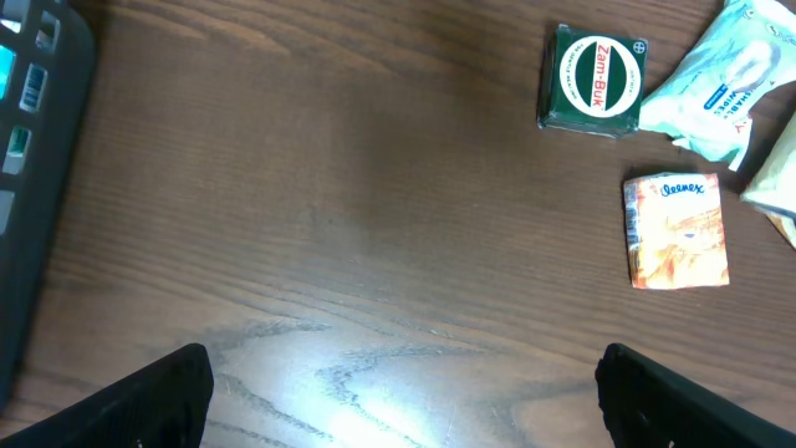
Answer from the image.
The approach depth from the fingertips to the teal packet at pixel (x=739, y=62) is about 21.3 centimetres.
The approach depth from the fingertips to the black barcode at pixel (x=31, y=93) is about 16.4 centimetres.
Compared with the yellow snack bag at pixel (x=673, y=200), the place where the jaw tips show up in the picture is lower.
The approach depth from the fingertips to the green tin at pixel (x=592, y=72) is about 21.2 centimetres.
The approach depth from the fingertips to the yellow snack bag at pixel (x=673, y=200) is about 16.8 centimetres.
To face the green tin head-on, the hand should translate 12.6 centimetres right and 4.6 centimetres up.
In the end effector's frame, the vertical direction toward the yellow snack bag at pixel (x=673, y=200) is down.
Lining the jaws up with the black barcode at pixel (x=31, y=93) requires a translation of 20.9 centimetres left and 3.9 centimetres up.
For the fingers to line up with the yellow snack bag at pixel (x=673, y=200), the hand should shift 17.5 centimetres right.
